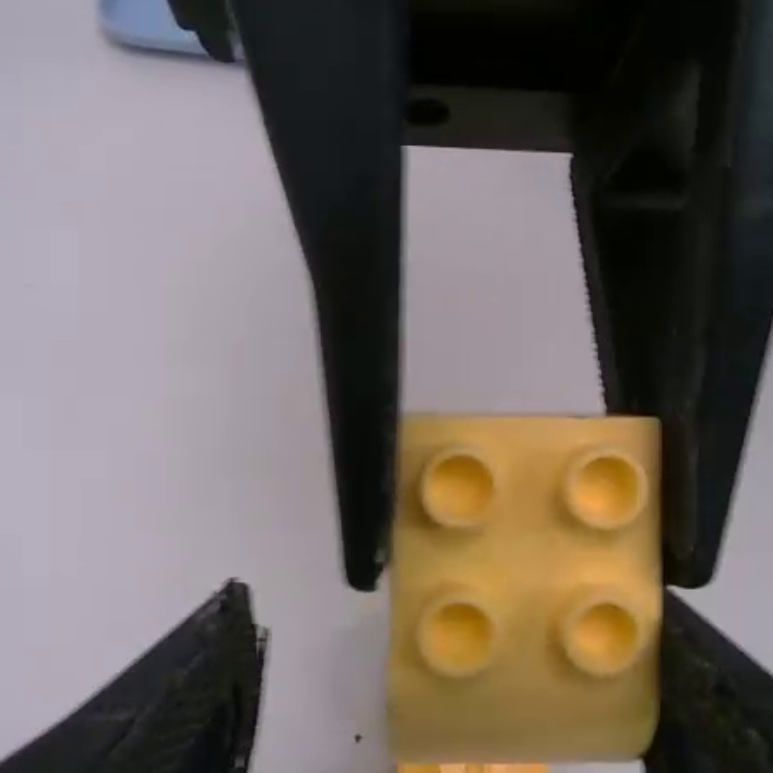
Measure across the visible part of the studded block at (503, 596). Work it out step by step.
Actual span ≈ 3.2 cm
Endpoints: (390, 594), (662, 599)
Apparent span = sqrt((662 - 390)^2 + (599 - 594)^2) = 272 px
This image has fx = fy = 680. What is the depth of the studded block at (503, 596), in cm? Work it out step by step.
Distance = focal length * actual span / apparent span = 680 * 3.2 / 272 = 8.0 cm
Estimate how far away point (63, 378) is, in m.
0.313
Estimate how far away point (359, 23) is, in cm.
6.2
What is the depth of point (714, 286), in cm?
7.1
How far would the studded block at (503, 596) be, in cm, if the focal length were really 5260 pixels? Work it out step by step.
Distance = focal length * actual span / apparent span = 5260 * 3.2 / 272 = 61.9 cm
